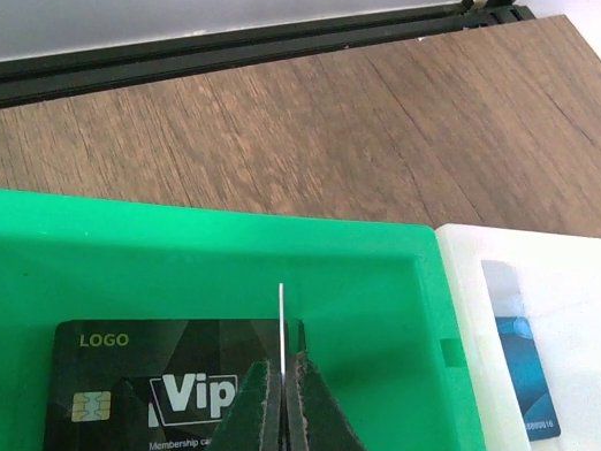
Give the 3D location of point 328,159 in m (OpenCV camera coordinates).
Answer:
(0.014, -0.033, 0.228)

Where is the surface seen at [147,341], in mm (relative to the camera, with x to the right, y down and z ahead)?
(-52, 39, 151)

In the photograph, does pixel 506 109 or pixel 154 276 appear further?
pixel 506 109

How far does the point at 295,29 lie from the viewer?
32.2 centimetres

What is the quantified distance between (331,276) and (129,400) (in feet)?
0.253

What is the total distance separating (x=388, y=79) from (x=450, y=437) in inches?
8.46

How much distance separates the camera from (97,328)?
5.77 inches

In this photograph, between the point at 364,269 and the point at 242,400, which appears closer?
the point at 242,400

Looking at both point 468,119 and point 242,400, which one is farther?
point 468,119

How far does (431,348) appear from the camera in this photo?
11.3 cm

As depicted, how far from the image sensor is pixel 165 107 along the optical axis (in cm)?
20.4

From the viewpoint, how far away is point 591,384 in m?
0.198

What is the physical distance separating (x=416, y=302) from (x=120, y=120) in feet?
0.481

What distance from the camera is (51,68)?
0.237 meters

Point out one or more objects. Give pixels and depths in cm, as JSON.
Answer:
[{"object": "white bin", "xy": [599, 290], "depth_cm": 18.2}, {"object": "black card", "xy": [156, 405], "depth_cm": 14.5}, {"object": "green bin", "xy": [196, 238], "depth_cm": 10.1}, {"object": "blue card", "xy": [524, 371], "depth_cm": 21.1}]

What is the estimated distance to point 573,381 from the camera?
0.674 ft

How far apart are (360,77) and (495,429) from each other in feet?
0.673

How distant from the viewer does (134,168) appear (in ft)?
0.608
